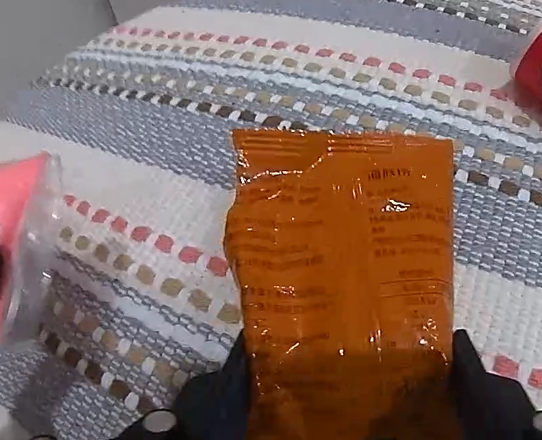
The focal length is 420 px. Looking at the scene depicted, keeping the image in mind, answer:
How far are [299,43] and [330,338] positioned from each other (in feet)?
0.550

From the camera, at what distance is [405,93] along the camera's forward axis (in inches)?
7.04

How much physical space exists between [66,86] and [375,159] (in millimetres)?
227

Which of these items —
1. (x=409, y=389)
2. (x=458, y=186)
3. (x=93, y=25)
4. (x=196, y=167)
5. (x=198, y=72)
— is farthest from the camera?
(x=93, y=25)

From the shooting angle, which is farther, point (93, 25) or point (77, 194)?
point (93, 25)

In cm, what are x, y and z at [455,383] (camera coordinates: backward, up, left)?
(-9.3, -4.1, -4.5)

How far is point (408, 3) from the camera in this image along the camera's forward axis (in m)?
0.221

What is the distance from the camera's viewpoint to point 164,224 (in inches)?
6.55

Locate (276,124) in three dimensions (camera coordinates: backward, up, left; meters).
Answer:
(-0.182, 0.042, -0.002)

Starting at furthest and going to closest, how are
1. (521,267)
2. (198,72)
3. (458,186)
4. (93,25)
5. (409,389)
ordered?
(93,25), (198,72), (458,186), (521,267), (409,389)

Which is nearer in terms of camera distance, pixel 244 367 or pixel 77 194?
pixel 244 367

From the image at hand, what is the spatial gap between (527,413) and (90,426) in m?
0.137

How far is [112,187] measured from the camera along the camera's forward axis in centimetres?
18.4

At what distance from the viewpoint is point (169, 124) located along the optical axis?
0.651ft

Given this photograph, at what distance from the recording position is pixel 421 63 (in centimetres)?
18.9

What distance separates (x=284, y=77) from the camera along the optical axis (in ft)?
0.651

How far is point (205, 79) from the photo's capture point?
212 mm

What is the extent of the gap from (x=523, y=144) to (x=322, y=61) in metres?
0.105

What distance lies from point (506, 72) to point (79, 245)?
8.48 inches

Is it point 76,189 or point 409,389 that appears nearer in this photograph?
point 409,389

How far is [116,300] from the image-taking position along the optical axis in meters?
0.153

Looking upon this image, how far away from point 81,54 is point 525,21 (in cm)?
29.4

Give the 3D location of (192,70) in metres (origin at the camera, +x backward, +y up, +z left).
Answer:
(-0.218, 0.080, 0.045)
